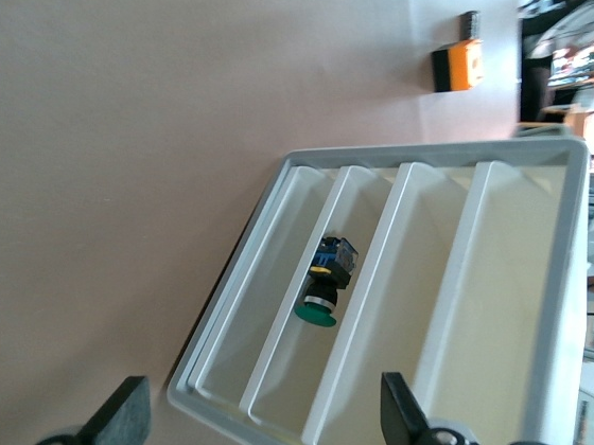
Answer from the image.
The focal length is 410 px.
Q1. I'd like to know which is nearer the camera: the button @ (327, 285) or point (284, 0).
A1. the button @ (327, 285)

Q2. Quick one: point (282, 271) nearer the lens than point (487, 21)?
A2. yes

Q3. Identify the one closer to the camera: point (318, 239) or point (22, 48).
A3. point (22, 48)

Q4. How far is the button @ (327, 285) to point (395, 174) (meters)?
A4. 0.127 m

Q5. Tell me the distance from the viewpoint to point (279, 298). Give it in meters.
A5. 0.393 m

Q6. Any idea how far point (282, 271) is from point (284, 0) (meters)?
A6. 0.293 m

